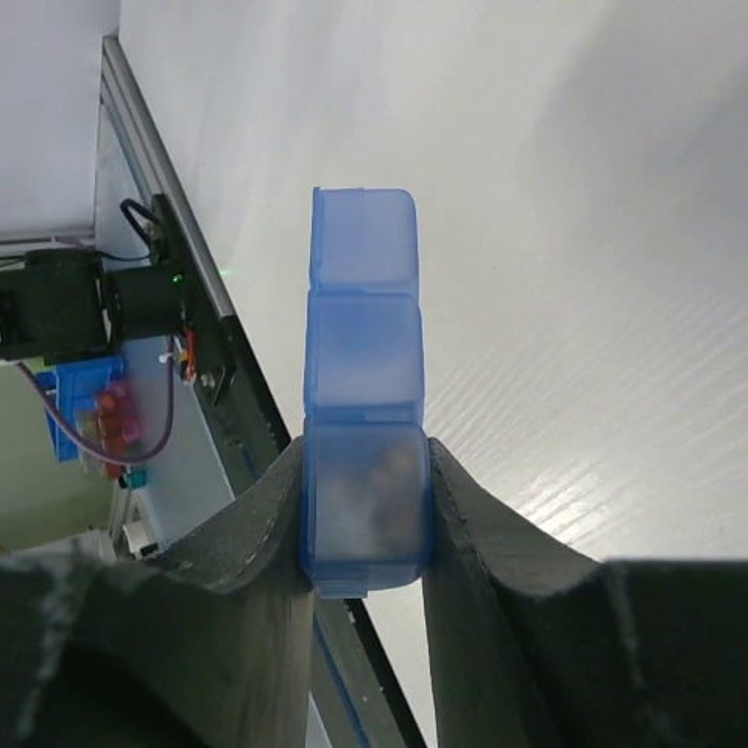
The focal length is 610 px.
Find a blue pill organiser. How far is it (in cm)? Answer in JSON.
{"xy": [365, 471], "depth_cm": 10.7}
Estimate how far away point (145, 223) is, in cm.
59.2
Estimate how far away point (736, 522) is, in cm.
18.2
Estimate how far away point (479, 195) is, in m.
0.243
